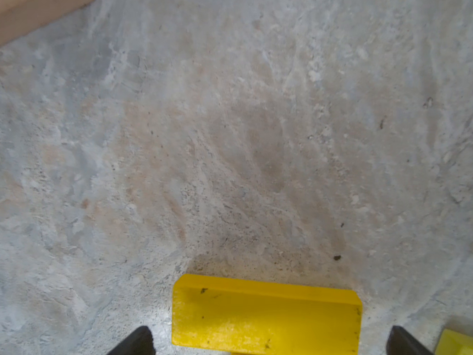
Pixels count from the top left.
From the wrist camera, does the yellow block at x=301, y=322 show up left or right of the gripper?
Right.

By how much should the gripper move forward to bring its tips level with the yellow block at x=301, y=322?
0.016 m.

